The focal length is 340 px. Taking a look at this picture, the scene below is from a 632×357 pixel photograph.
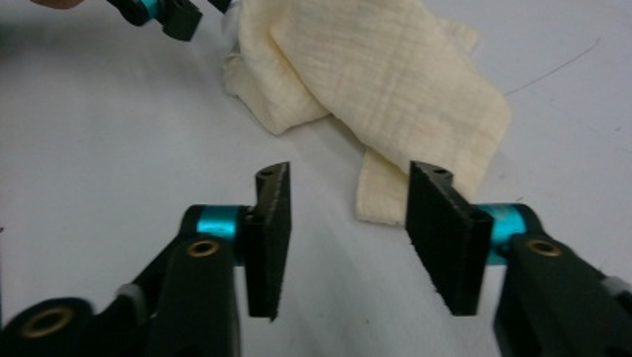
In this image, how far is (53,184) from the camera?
18.1 centimetres

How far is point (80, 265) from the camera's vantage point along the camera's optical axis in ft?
0.498

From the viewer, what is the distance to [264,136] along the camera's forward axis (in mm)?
198

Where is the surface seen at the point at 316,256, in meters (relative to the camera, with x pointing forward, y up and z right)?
(0.151, -0.035, 0.000)

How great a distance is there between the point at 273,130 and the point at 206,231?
127mm

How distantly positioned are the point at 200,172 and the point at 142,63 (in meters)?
0.123

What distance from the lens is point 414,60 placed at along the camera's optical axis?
156 mm

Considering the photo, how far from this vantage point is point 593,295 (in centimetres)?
5.6

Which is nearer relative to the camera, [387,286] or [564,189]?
[387,286]

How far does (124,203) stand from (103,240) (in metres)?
0.021

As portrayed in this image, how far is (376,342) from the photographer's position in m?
0.129

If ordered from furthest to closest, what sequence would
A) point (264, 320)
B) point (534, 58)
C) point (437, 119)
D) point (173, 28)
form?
point (534, 58) → point (173, 28) → point (437, 119) → point (264, 320)

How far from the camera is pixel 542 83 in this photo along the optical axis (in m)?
0.222

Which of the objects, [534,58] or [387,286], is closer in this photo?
[387,286]

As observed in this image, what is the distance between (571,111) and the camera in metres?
0.205

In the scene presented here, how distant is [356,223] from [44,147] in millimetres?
188

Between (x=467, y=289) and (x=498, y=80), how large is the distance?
197mm

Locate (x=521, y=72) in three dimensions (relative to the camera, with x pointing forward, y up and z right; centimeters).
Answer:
(23.0, 7.3, 14.1)

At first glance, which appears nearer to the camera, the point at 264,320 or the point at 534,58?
the point at 264,320

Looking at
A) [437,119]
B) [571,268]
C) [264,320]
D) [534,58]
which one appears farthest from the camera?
[534,58]

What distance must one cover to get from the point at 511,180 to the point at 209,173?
15.8 centimetres

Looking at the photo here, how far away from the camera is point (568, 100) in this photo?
0.694 ft

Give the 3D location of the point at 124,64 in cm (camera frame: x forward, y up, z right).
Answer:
(24.8, 8.4, -14.2)
